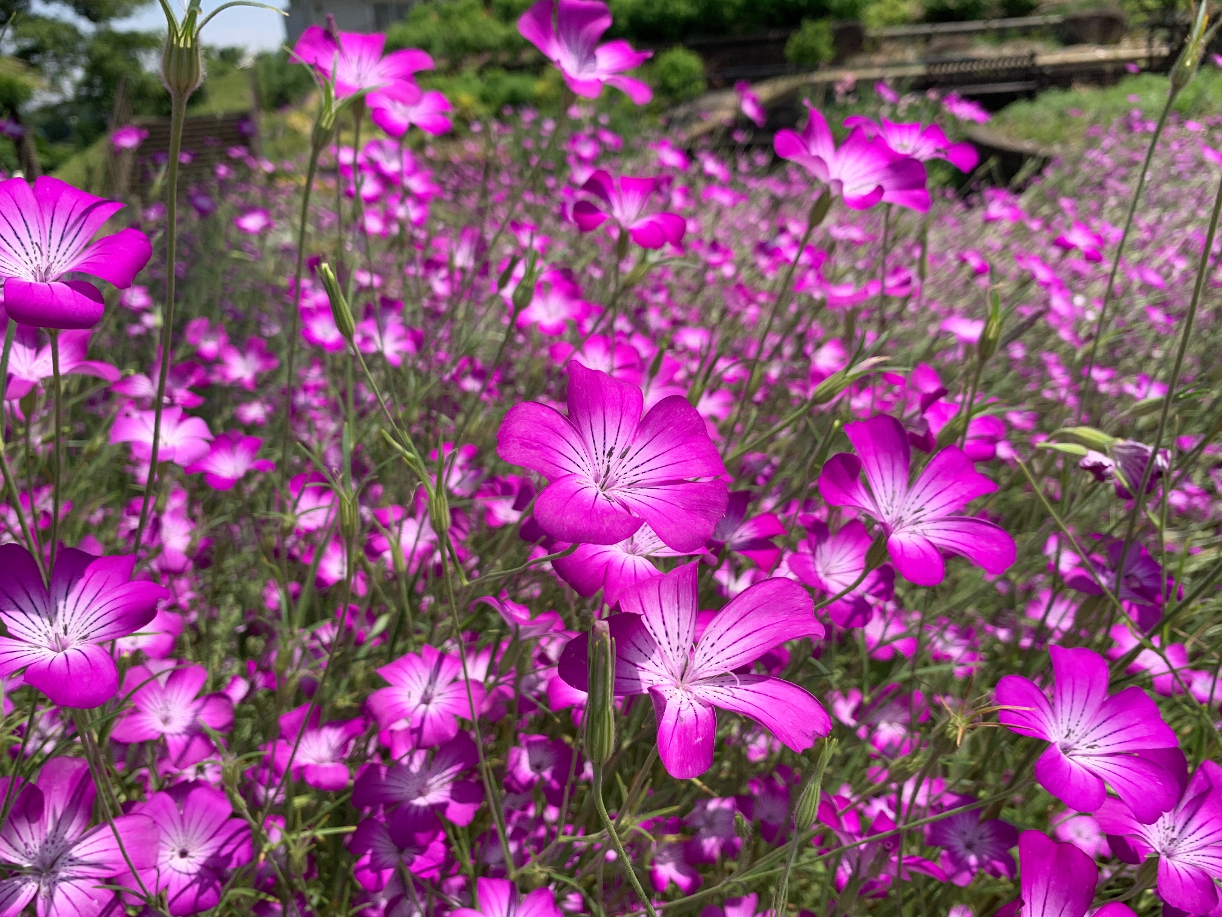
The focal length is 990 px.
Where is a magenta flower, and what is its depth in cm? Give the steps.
Position in the image: (708, 663)
Edges: (571, 641), (818, 702)
Size in pixels = √((818 − 571)² + (702 − 641)²) = 254 px
Physical size ≈ 5.0 cm
Depth = focal length × physical size / size in pixels = 990 × 5.0 / 254 = 19.5 cm
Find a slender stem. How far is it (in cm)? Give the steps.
Position in the image: (170, 295)
Edges: (137, 552), (181, 93)
Size in pixels = √((181 − 137)² + (552 − 93)²) = 461 px
Physical size ≈ 8.8 cm
Depth = focal length × physical size / size in pixels = 990 × 8.8 / 461 = 18.9 cm
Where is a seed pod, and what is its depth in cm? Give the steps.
Position in the image: (600, 695)
Edges: (599, 765), (601, 621)
Size in pixels = √((601 − 599)² + (765 − 621)²) = 144 px
Physical size ≈ 2.5 cm
Depth = focal length × physical size / size in pixels = 990 × 2.5 / 144 = 17.2 cm
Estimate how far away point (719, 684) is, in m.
0.198
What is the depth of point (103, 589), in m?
0.208
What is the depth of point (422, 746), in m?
0.252
